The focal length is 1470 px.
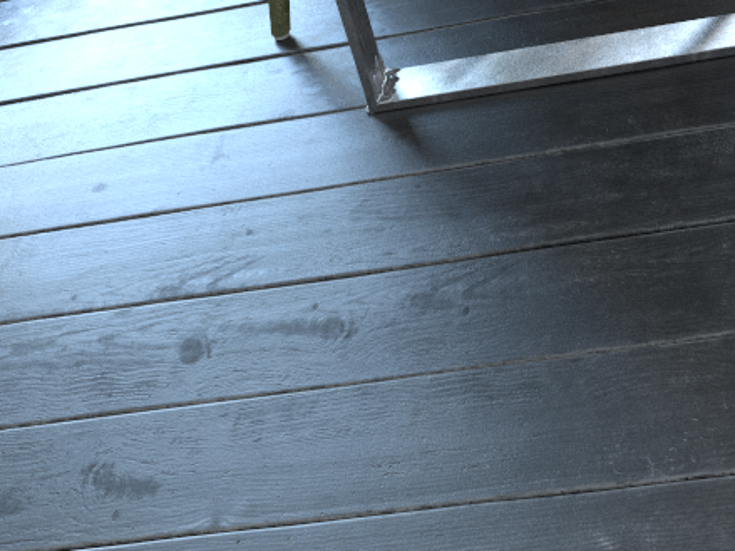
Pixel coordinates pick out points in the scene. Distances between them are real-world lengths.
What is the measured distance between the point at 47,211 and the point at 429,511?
2.56 feet

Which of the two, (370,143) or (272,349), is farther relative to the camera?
(370,143)

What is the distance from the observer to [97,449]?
1454 mm

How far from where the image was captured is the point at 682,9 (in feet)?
6.01

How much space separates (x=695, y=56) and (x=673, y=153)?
7.5 inches

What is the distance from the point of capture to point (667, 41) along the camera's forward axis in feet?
5.75

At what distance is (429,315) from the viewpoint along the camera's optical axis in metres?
1.48

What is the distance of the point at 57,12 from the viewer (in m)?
2.33

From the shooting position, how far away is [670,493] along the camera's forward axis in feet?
3.96

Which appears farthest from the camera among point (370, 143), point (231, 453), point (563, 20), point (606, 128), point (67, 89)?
point (67, 89)

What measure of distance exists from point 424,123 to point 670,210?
1.25 feet

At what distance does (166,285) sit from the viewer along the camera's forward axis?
1646 millimetres

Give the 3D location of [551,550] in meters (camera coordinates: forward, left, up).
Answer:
(1.20, -0.15, -0.22)

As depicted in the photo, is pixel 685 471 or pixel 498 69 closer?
pixel 685 471

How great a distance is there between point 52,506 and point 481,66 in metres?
0.76

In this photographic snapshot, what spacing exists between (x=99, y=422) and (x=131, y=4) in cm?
98

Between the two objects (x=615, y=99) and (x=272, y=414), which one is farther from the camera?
(x=615, y=99)

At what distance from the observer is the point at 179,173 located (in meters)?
1.84

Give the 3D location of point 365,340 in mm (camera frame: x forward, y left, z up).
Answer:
(1479, 1, -64)

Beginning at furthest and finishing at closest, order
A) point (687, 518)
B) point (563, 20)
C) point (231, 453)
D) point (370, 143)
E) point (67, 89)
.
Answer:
point (67, 89)
point (563, 20)
point (370, 143)
point (231, 453)
point (687, 518)

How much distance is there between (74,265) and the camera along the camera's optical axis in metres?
1.73

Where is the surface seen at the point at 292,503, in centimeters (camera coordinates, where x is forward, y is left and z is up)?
(132, 6, -20)

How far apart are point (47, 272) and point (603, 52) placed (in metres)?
0.71
